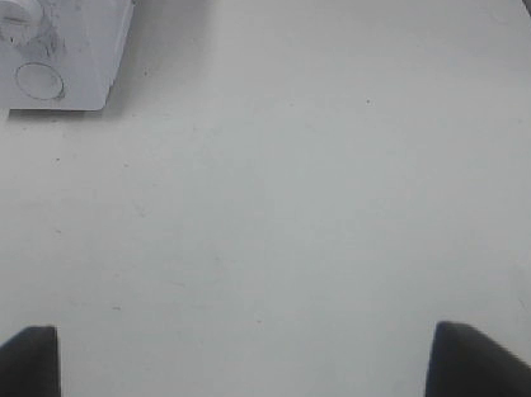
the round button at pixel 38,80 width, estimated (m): 0.034
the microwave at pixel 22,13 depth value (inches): 17.1
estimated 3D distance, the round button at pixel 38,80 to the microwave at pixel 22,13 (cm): 6.9
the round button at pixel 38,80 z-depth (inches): 19.4
